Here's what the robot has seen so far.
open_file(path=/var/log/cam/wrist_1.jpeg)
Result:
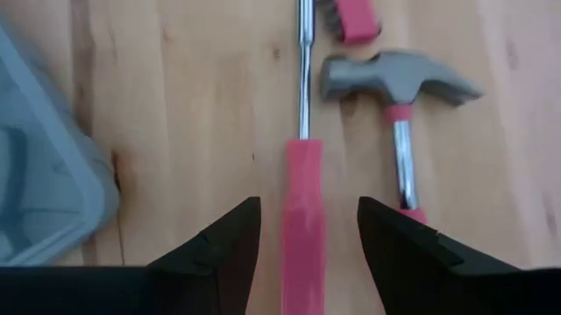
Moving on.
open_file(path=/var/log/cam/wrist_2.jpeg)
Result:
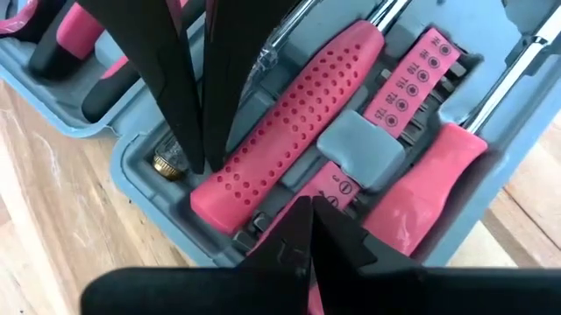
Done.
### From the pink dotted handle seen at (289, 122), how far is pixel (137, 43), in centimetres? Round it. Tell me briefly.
approx 6 centimetres

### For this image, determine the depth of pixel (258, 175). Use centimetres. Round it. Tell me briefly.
That's 10 centimetres.

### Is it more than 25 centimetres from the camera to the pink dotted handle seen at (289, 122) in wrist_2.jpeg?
no

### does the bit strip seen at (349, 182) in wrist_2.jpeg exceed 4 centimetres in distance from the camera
yes

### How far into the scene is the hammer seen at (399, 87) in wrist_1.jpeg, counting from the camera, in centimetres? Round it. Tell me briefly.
14 centimetres, roughly.

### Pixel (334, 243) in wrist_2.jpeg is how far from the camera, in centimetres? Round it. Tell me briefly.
Roughly 7 centimetres.

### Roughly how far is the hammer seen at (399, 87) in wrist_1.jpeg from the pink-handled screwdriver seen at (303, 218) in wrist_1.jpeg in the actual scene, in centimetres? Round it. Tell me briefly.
Around 8 centimetres, point to point.

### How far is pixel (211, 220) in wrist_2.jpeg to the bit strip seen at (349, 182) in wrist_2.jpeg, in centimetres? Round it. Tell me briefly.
The distance is about 5 centimetres.

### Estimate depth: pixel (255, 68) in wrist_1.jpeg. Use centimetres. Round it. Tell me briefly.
It's roughly 15 centimetres from the lens.

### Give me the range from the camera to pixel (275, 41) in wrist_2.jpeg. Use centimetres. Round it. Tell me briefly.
Close to 11 centimetres.

